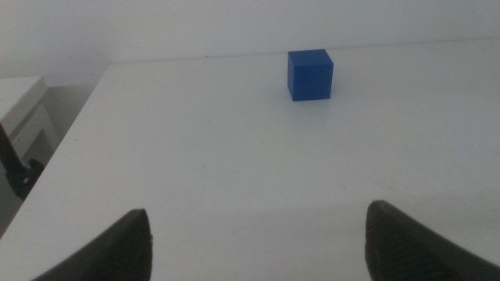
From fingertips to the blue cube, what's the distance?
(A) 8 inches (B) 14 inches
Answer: B
